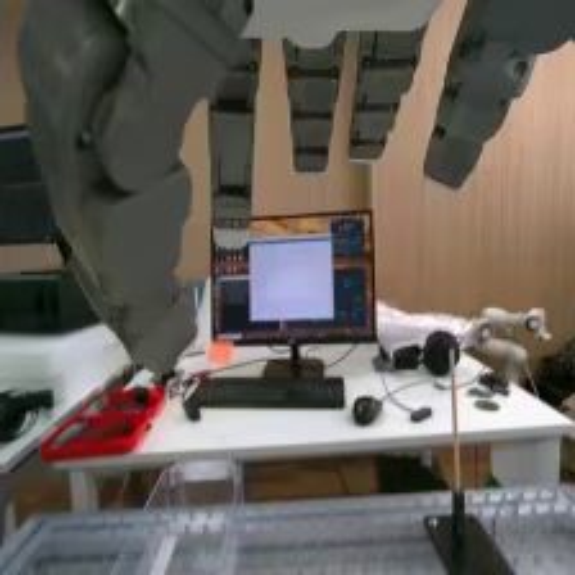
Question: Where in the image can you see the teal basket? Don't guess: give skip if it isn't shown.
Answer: skip

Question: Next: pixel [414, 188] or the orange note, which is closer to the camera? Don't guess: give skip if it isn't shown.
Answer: orange note

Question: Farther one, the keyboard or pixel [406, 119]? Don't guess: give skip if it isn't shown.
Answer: pixel [406, 119]

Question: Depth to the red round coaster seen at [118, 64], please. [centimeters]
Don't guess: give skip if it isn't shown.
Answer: skip

